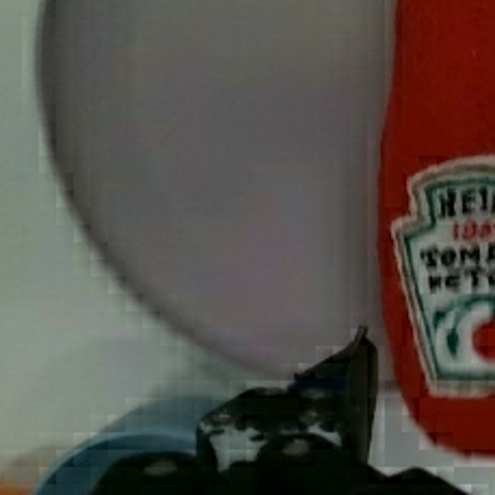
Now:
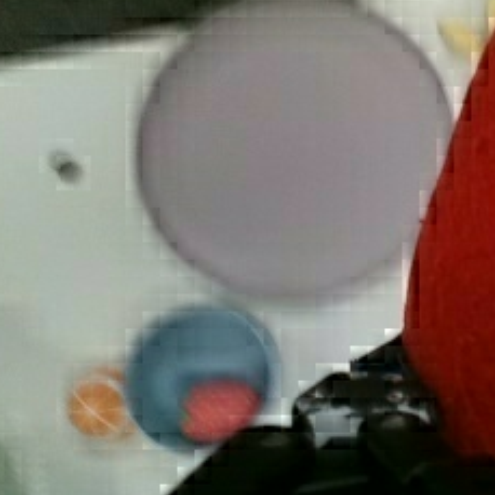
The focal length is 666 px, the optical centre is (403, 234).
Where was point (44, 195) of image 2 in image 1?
out of view
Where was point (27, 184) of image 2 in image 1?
out of view
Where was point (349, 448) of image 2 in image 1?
on the gripper
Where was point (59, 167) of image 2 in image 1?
out of view
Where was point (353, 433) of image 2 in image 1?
on the gripper
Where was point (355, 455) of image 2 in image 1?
on the gripper
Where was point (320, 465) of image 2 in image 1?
on the gripper
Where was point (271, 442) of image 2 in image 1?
on the gripper
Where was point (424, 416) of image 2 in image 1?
on the gripper
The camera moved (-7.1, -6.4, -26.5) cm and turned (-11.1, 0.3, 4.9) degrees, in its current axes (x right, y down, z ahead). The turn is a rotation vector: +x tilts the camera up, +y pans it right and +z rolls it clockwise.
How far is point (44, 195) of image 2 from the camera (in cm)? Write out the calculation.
Same point in image 1: out of view, so can't triangulate
Estimated depth ~ 51.0 cm
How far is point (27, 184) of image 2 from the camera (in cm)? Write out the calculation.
Same point in image 1: out of view, so can't triangulate
Estimated depth ~ 50.9 cm
